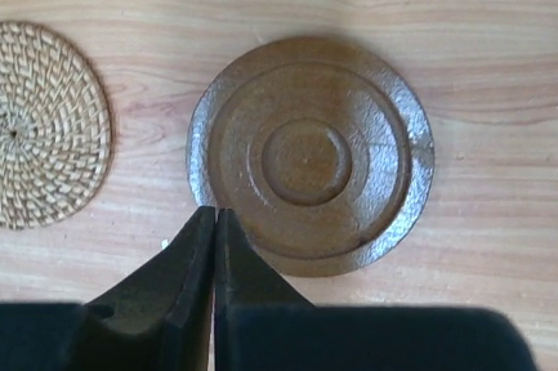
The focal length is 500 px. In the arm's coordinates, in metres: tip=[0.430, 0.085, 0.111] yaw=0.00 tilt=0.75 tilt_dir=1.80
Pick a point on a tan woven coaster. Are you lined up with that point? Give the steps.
Tan woven coaster: at (16, 103)
Going straight down, the gripper lands at: (261, 173)
Error right in the picture ≈ -0.126 m
Error up in the picture ≈ 0.031 m
Picture right, in the arm's axes = (cos(yaw), sin(yaw)) = (cos(0.00), sin(0.00)) = (1.000, 0.000)
Picture up, in the arm's axes = (-sin(yaw), cos(yaw)) = (0.000, 1.000)
Move = error right × picture right + error up × picture up = -0.126 × (1.000, 0.000) + 0.031 × (0.000, 1.000) = (-0.126, 0.031) m
New position = tip + move = (0.430, 0.085) + (-0.126, 0.031) = (0.304, 0.116) m
Distance to move = √((-0.126)² + 0.031²) = 0.130 m
Lined up (within 0.02 m)? 0.130 ≥ 0.02, so no
